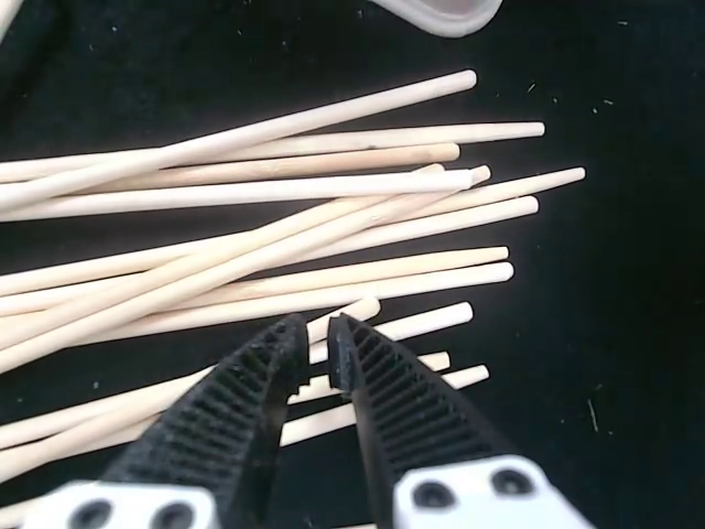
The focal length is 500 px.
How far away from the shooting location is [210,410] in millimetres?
96

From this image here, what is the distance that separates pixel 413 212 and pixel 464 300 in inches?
1.29

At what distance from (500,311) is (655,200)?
0.218 feet

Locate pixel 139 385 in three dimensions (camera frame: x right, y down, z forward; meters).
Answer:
(-0.067, 0.036, 0.149)

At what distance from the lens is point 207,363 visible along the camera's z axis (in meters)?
0.151

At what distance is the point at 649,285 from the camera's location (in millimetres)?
164

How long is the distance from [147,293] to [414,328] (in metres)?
0.082

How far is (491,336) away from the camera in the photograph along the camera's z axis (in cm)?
15.8

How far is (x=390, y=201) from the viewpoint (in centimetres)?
16.1

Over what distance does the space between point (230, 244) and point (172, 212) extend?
0.021m

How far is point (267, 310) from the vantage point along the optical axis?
0.152 metres

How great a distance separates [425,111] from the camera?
0.166 meters

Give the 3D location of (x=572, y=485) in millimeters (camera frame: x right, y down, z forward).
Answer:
(63, 68, 153)

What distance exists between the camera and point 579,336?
0.160 meters

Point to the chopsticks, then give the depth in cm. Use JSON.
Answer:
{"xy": [331, 220], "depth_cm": 15.8}
